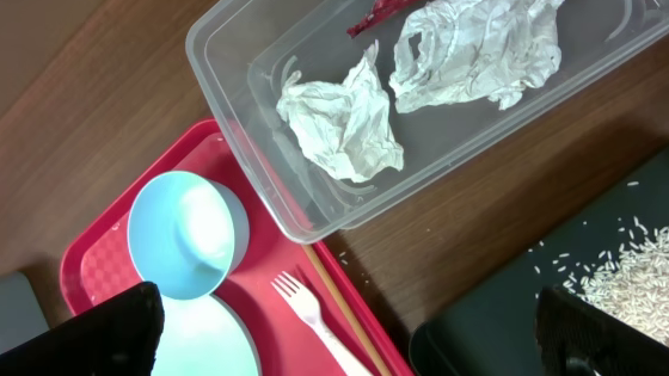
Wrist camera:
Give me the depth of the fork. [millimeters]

That's 359 millimetres.

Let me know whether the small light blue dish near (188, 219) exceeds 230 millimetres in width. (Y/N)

N.

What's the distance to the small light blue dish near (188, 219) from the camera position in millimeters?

Close to 399 millimetres.

